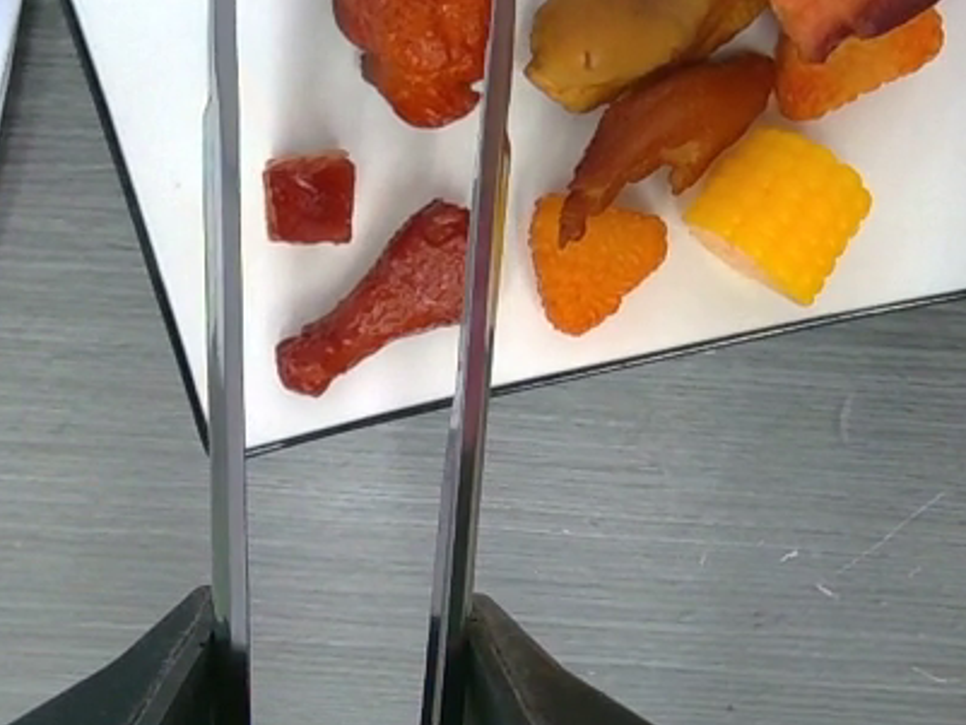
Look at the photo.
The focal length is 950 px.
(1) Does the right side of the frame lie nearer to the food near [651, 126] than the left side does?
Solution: yes
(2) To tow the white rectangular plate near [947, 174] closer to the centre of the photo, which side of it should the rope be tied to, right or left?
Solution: left
